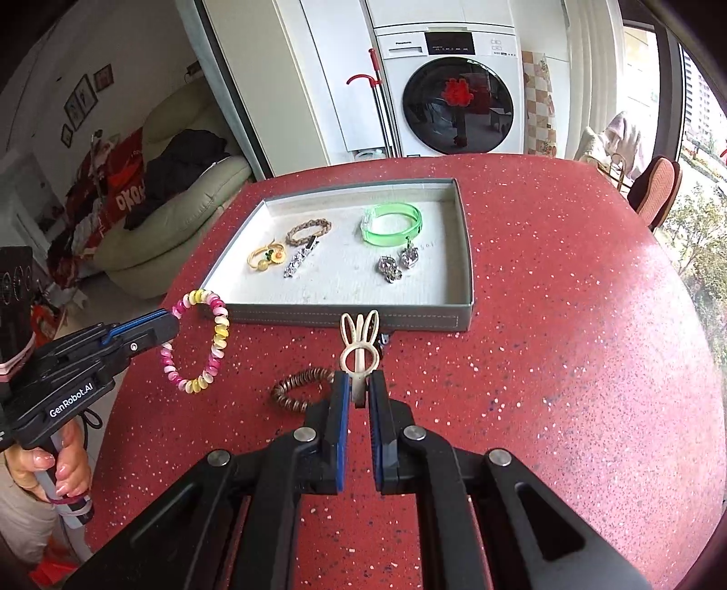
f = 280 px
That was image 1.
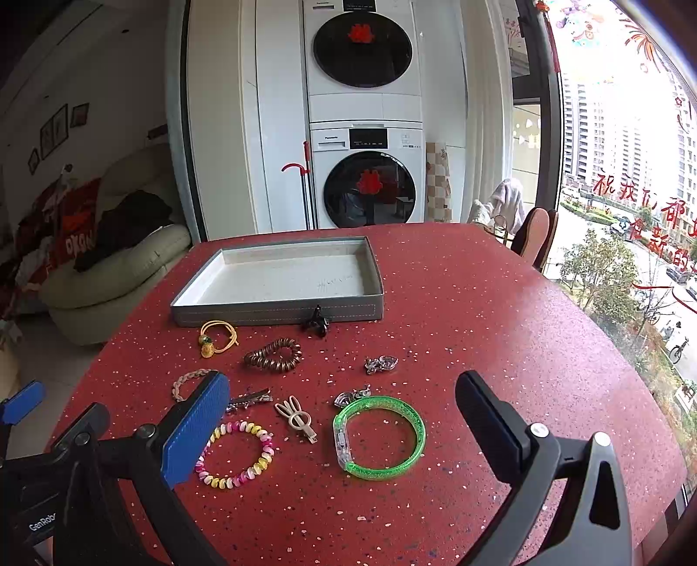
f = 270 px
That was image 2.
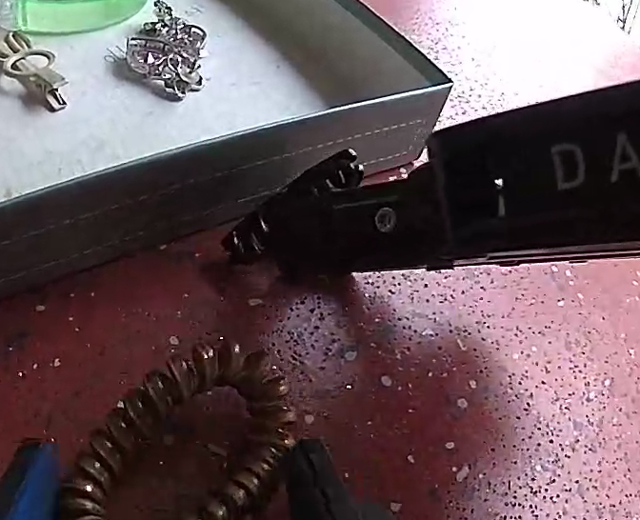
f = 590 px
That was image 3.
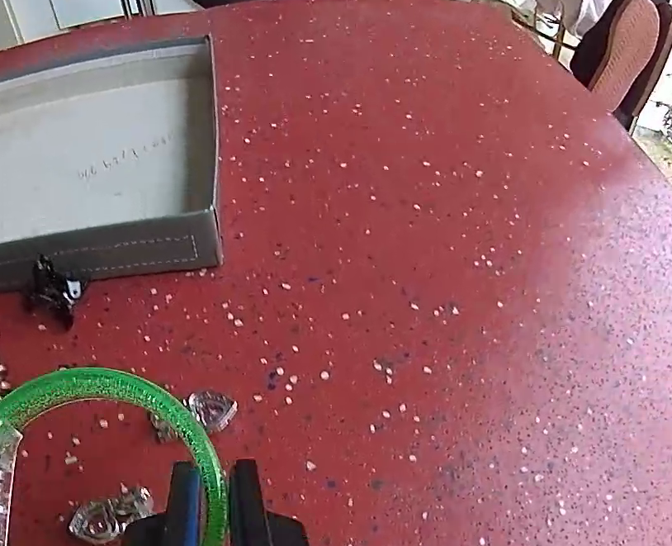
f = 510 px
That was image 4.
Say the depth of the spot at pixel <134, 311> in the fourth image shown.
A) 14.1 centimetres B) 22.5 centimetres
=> B
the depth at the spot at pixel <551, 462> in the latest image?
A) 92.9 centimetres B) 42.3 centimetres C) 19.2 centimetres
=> C
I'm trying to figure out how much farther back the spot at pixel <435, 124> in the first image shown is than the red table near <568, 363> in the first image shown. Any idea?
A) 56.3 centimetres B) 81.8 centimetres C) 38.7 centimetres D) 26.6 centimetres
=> B
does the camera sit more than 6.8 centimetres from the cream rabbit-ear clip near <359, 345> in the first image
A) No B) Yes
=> B
